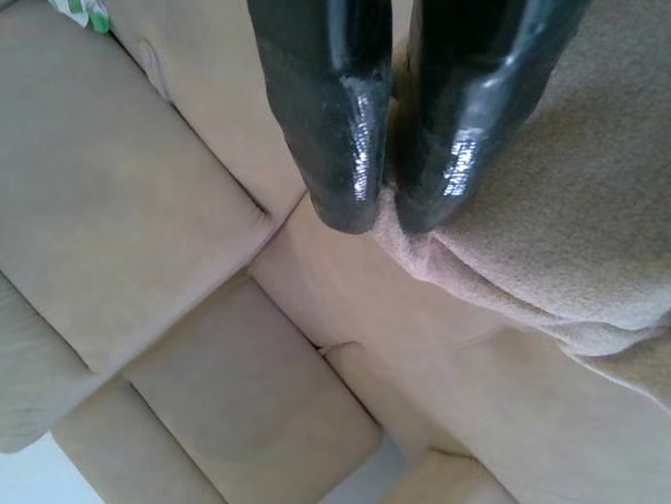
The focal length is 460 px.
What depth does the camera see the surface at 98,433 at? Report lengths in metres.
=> 1.008 m, roughly.
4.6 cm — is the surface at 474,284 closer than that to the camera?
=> No
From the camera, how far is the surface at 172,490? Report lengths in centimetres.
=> Roughly 101.9 cm from the viewpoint.
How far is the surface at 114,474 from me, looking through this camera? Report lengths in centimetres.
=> Looks like 100.2 cm.
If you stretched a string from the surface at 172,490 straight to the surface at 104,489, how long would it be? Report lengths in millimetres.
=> Looks like 151 mm.
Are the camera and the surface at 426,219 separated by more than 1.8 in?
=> Yes
